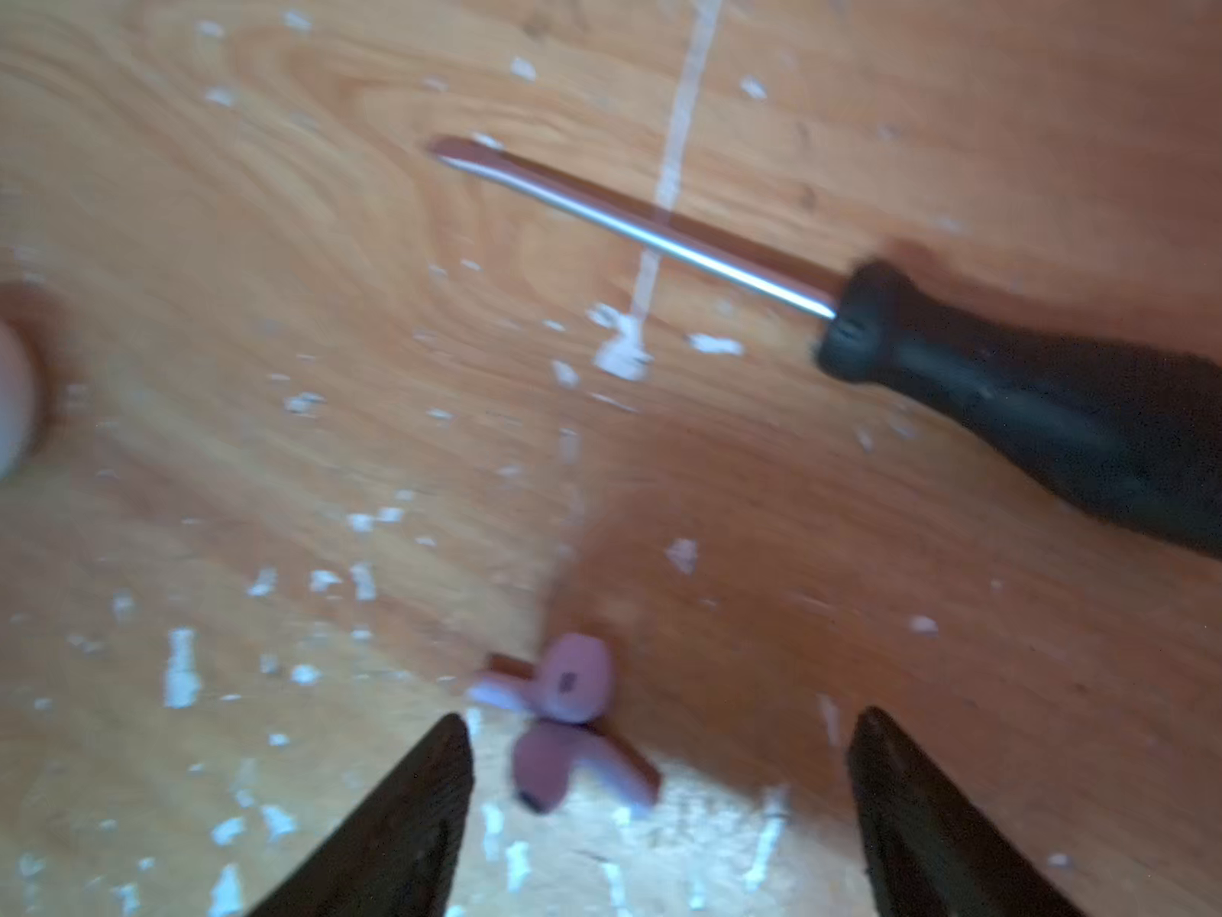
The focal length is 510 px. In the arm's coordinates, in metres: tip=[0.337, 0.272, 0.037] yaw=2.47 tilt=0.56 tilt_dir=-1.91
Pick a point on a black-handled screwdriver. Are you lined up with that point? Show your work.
Black-handled screwdriver: pixel (1060, 413)
Spot straight below the gripper: (675, 695)
Error right in the image ≈ 0.066 m
Error up in the image ≈ 0.054 m
Image right, in the arm's axes = (cos(yaw), sin(yaw)) = (cos(2.47), sin(2.47)) = (-0.783, 0.622)
Image up, in the arm's axes = (-sin(yaw), cos(yaw)) = (-0.622, -0.783)
Move = error right × image right + error up × image up = 0.066 × (-0.783, 0.622) + 0.054 × (-0.622, -0.783) = (-0.085, -0.001) m
Target = tip + move = (0.337, 0.272) + (-0.085, -0.001) = (0.252, 0.271) m
Distance to move = √((-0.085)² + (-0.001)²) = 0.085 m
Lined up (within 0.02 m)? 0.085 ≥ 0.02, so no
